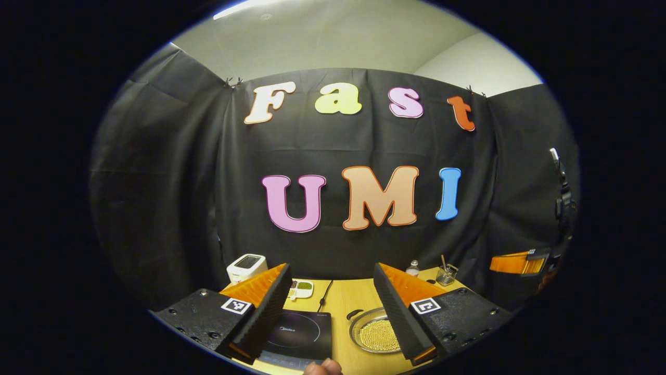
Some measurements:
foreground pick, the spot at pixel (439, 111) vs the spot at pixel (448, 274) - the spot at pixel (448, 274)
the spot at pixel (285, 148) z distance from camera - 69.2 cm
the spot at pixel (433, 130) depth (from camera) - 65.3 cm
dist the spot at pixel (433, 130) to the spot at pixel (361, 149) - 39.1 cm
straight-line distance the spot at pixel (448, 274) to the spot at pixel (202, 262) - 118.0 cm
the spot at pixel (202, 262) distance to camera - 57.4 cm
